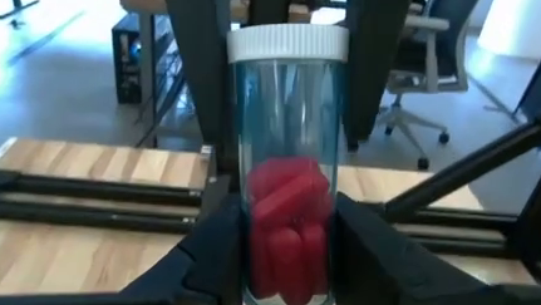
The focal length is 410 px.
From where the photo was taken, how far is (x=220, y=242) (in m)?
0.076

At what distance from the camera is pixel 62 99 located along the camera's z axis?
245.4 centimetres

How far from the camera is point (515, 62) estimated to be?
401.1 centimetres

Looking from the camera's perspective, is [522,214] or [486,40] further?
[486,40]

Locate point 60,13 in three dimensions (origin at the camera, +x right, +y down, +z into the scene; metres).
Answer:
(-2.108, -1.400, 3.889)

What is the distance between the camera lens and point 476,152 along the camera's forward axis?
48.0cm

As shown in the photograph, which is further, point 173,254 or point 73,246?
point 73,246

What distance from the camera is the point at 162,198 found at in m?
0.548

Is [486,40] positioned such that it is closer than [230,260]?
No

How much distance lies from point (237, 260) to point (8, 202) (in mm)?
537

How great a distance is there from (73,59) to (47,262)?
2.957 metres

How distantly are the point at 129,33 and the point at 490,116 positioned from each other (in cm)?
248.1

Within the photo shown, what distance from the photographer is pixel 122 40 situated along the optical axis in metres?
2.309

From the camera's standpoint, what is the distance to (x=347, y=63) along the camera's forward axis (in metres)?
0.088

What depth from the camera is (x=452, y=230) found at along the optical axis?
572 millimetres

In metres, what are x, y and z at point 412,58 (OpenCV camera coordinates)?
(0.739, -0.496, 2.177)

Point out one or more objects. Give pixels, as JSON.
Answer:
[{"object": "clear bottle", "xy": [289, 185]}]

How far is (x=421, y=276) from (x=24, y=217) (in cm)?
55.4
